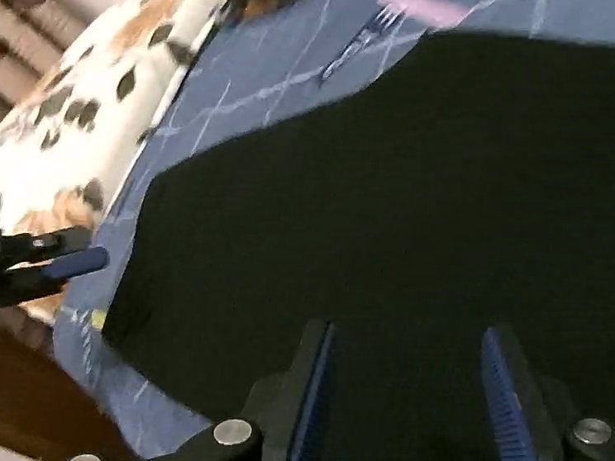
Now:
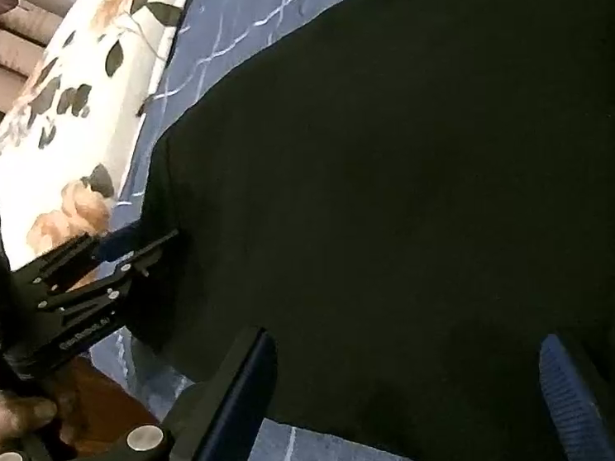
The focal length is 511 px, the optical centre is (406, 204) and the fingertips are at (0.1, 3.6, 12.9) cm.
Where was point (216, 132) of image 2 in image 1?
[207, 184]
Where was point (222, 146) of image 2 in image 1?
[212, 201]
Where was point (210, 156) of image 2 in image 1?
[199, 203]
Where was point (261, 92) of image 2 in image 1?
[252, 165]
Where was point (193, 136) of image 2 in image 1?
[187, 183]
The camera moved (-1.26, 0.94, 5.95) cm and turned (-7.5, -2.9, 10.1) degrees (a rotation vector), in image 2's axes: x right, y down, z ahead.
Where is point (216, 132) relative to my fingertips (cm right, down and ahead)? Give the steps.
Match in image 1: (207, 184)
Lens distortion: too large to triangulate
Estimated depth ~ 28.4 cm
Right of the camera ~ -11.2 cm
Down from the camera ~ -4.2 cm
Offset = (right, down, depth) - fingertips = (-11.2, -4.2, 28.4) - (0.1, 3.6, 12.9) = (-11.3, -7.8, 15.5) cm
Between the fingers? no
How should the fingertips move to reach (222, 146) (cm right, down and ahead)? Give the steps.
Match in image 1: (212, 201)
Lens distortion: too large to triangulate
Estimated depth ~ 27.7 cm
Right of the camera ~ -10.5 cm
Down from the camera ~ -3.3 cm
Offset = (right, down, depth) - fingertips = (-10.5, -3.3, 27.7) - (0.1, 3.6, 12.9) = (-10.6, -6.9, 14.8) cm
Between the fingers? no
